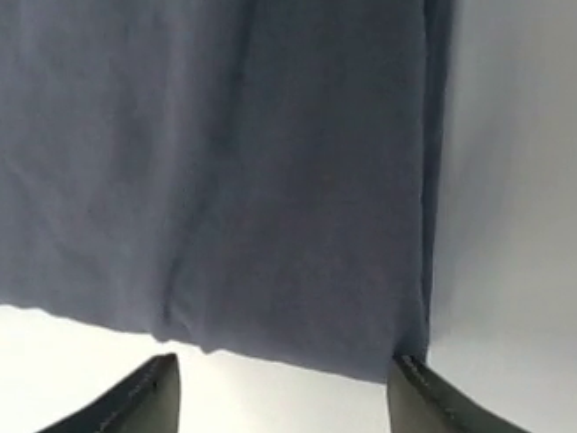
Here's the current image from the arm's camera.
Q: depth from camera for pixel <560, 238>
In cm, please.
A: 14.2cm.
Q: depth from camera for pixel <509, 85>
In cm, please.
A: 13.4cm.
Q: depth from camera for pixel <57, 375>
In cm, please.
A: 23.5cm.
